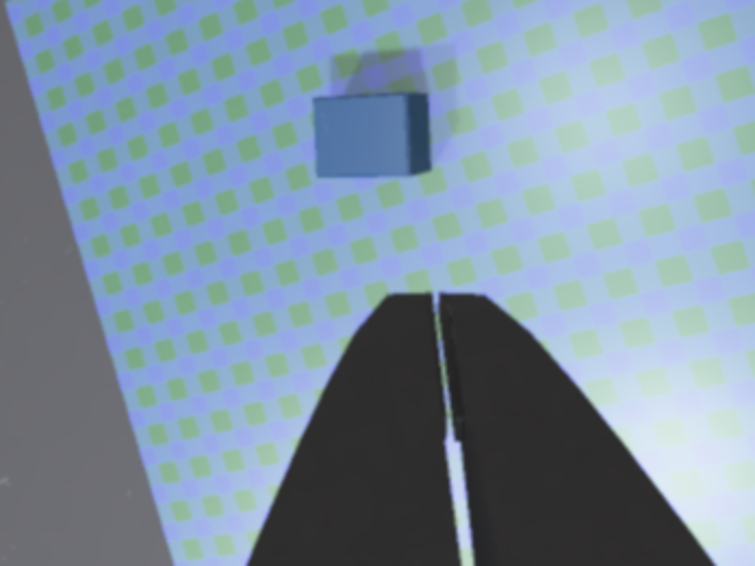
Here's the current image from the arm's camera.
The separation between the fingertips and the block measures twelve centimetres.
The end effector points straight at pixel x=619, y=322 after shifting seven centimetres right and seven centimetres down.
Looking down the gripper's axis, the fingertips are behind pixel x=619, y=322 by nine centimetres.
